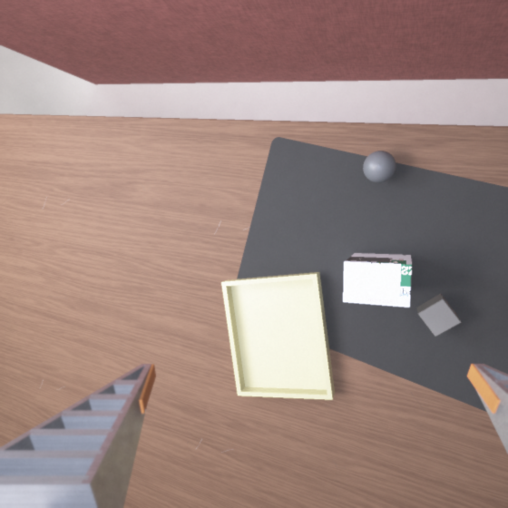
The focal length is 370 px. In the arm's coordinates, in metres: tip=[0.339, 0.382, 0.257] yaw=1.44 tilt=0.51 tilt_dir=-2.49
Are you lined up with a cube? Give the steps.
Cube: pixel (438, 315)
Going straight down, the gripper lands at: (374, 263)
Error right in the image ≈ 0.069 m
Error up in the image ≈ -0.067 m
Image right, in the arm's axes = (cos(yaw), sin(yaw)) = (cos(1.44), sin(1.44)) = (0.130, 0.991)
Image up, in the arm's axes = (-sin(yaw), cos(yaw)) = (-0.991, 0.130)
Move = error right × image right + error up × image up = 0.069 × (0.130, 0.991) + (-0.067) × (-0.991, 0.130) = (0.075, 0.060) m
New position = tip + move = (0.339, 0.382) + (0.075, 0.060) = (0.414, 0.442) m
Length of the move = √(0.075² + 0.060²) = 0.096 m
Lined up (within 0.02 m)? 0.096 ≥ 0.02, so no
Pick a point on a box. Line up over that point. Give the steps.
Box: pixel (378, 279)
Going straight down, the gripper lands at: (374, 263)
Error right in the image ≈ 0.004 m
Error up in the image ≈ -0.019 m
Image right, in the arm's axes = (cos(yaw), sin(yaw)) = (cos(1.44), sin(1.44)) = (0.130, 0.991)
Image up, in the arm's axes = (-sin(yaw), cos(yaw)) = (-0.991, 0.130)
Move = error right × image right + error up × image up = 0.004 × (0.130, 0.991) + (-0.019) × (-0.991, 0.130) = (0.019, 0.001) m
New position = tip + move = (0.339, 0.382) + (0.019, 0.001) = (0.358, 0.383) m
Length of the move = √(0.019² + 0.001²) = 0.019 m
Lined up before the move (within 0.02 m)? 0.019 < 0.02, so yes
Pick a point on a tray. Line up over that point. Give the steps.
Tray: pixel (279, 337)
Going straight down, the gripper lands at: (374, 263)
Error right in the image ≈ -0.136 m
Error up in the image ≈ -0.129 m
Image right, in the arm's axes = (cos(yaw), sin(yaw)) = (cos(1.44), sin(1.44)) = (0.130, 0.991)
Image up, in the arm's axes = (-sin(yaw), cos(yaw)) = (-0.991, 0.130)
Move = error right × image right + error up × image up = -0.136 × (0.130, 0.991) + (-0.129) × (-0.991, 0.130) = (0.110, -0.152) m
New position = tip + move = (0.339, 0.382) + (0.110, -0.152) = (0.449, 0.230) m
Length of the move = √(0.110² + (-0.152)²) = 0.188 m
Lined up before the move (within 0.02 m)? 0.188 ≥ 0.02, so no
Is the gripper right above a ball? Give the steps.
Ball: pixel (379, 166)
Going straight down, the gripper lands at: (374, 263)
Error right in the image ≈ -0.002 m
Error up in the image ≈ 0.109 m
Image right, in the arm's axes = (cos(yaw), sin(yaw)) = (cos(1.44), sin(1.44)) = (0.130, 0.991)
Image up, in the arm's axes = (-sin(yaw), cos(yaw)) = (-0.991, 0.130)
Move = error right × image right + error up × image up = -0.002 × (0.130, 0.991) + 0.109 × (-0.991, 0.130) = (-0.108, 0.012) m
New position = tip + move = (0.339, 0.382) + (-0.108, 0.012) = (0.231, 0.394) m
Length of the move = √((-0.108)² + 0.012²) = 0.109 m
Lined up (within 0.02 m)? 0.109 ≥ 0.02, so no
